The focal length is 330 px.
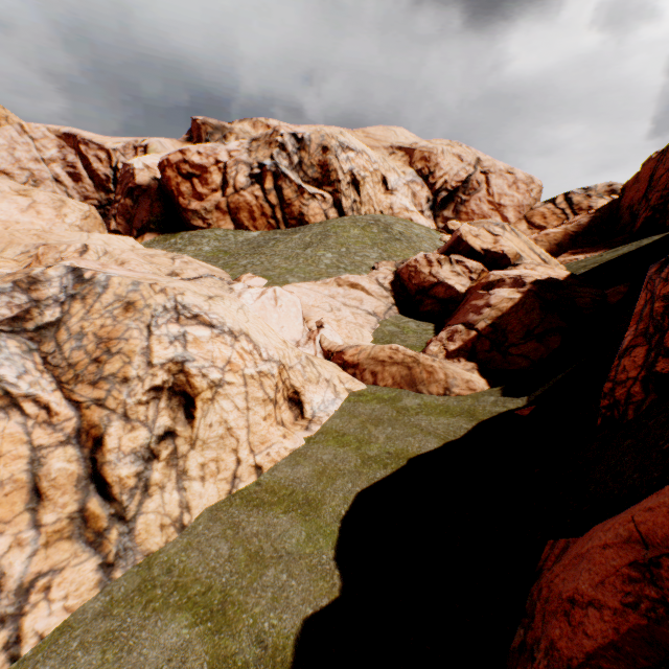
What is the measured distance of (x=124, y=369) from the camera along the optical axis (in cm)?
892

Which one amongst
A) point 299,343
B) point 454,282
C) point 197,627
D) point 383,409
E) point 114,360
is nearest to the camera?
point 197,627

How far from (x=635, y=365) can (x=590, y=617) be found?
5101 mm

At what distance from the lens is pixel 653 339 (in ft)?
22.4

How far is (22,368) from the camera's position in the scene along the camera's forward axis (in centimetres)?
856

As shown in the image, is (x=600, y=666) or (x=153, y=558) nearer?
(x=600, y=666)

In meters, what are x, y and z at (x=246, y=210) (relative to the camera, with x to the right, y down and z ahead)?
(-12.36, -17.34, 46.81)

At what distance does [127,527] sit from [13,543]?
6.95 ft

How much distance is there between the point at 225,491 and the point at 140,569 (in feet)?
8.55

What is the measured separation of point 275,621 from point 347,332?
49.7 feet

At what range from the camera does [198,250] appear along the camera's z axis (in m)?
41.2

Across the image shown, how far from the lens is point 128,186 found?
167 feet

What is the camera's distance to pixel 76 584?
7.58 metres

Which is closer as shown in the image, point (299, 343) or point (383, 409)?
point (383, 409)

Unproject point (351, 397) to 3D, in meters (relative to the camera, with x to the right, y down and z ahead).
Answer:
(0.76, 2.79, 14.77)

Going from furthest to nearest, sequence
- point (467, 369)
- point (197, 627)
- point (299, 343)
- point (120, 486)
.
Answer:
point (299, 343) > point (467, 369) > point (120, 486) > point (197, 627)

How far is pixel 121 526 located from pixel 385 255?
33098 mm

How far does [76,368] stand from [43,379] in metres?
0.75

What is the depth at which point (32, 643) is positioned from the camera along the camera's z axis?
688 cm

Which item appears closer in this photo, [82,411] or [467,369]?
[82,411]

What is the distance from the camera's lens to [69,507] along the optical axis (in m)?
7.86

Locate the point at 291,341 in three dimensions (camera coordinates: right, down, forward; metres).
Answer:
(-2.33, 0.36, 17.97)

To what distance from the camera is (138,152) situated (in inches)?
2317
